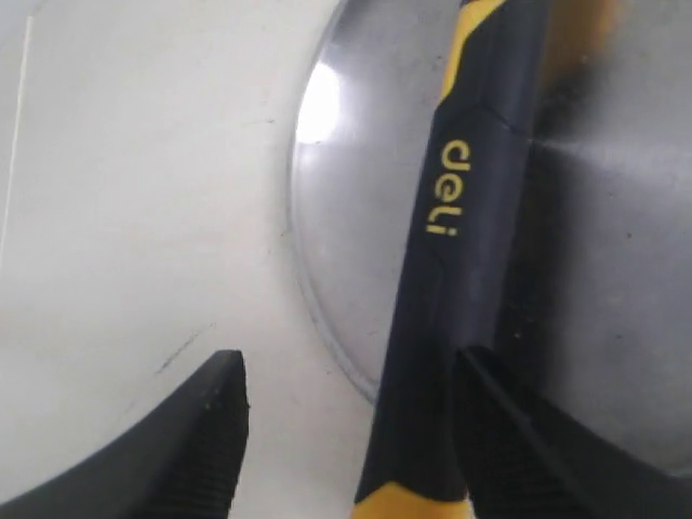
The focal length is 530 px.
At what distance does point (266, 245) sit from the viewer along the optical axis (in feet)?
0.857

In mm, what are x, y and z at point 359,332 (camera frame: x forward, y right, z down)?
(211, 6, 37)

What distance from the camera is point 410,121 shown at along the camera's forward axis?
0.732 feet

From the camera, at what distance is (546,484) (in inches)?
2.82

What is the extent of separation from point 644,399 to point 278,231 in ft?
0.542

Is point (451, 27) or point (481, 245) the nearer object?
point (481, 245)

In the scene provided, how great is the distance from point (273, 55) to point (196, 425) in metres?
0.244

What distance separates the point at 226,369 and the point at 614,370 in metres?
0.113

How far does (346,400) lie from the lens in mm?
212

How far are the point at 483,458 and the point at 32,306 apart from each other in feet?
1.558

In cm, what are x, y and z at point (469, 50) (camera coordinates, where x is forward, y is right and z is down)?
(13.3, 3.1, -4.6)

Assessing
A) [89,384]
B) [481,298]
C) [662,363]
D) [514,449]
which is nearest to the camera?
[514,449]

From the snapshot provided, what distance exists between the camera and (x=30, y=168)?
530mm

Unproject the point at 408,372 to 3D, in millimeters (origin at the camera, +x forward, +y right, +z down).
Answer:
(123, 15, 31)

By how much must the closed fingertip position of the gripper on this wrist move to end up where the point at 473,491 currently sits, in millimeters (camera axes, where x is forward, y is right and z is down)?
(-13, 24, 17)

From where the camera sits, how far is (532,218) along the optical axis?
173mm

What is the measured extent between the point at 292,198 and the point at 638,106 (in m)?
0.146

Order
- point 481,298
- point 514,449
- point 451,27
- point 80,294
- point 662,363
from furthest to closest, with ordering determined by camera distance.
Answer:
1. point 80,294
2. point 451,27
3. point 662,363
4. point 481,298
5. point 514,449

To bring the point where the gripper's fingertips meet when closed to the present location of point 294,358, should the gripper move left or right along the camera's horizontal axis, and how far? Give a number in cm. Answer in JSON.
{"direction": "left", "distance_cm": 2.4}

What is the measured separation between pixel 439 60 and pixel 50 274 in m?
0.385

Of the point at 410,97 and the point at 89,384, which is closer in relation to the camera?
the point at 410,97

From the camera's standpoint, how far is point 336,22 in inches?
9.61

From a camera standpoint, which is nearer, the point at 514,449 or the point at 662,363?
the point at 514,449

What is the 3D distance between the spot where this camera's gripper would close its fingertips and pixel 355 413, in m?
0.095

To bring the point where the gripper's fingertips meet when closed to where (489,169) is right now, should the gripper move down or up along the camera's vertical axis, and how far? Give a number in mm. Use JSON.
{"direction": "up", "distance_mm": 50}

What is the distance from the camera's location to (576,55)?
17.3 centimetres

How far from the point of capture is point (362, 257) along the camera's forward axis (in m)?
0.226
